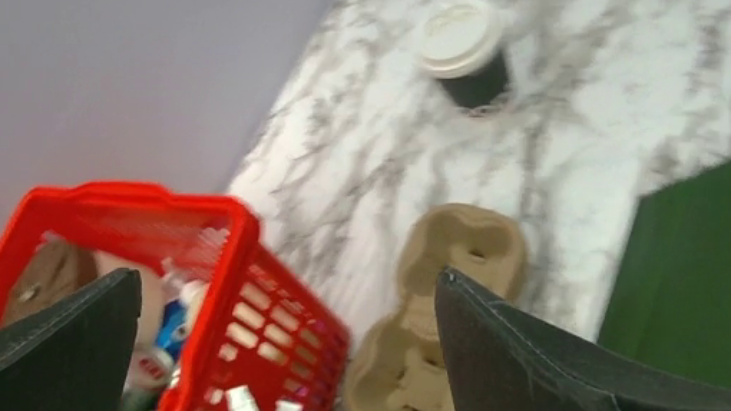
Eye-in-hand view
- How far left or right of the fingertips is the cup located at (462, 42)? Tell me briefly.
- Probably 14.8 cm right.
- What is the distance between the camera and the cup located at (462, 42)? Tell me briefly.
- About 52.2 cm from the camera.
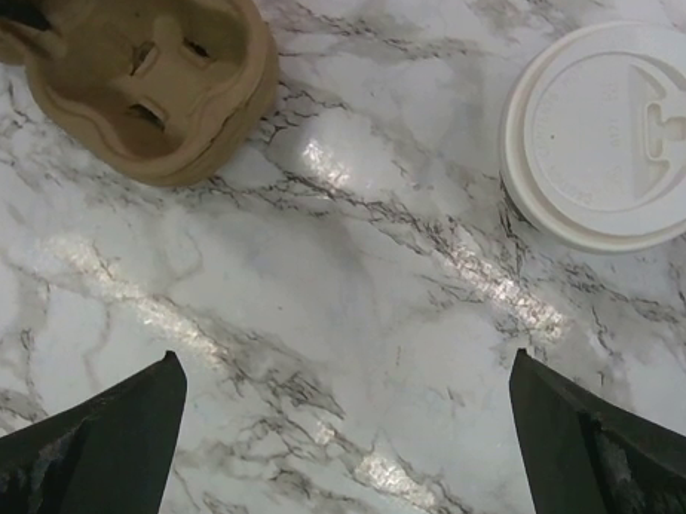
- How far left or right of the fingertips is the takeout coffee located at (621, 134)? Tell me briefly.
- Probably 10.1 cm right.
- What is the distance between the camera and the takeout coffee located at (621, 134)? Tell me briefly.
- About 21.7 cm from the camera.
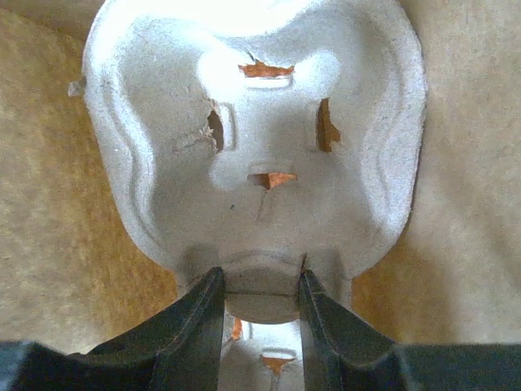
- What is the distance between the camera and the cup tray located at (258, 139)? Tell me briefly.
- About 15.8 cm from the camera.
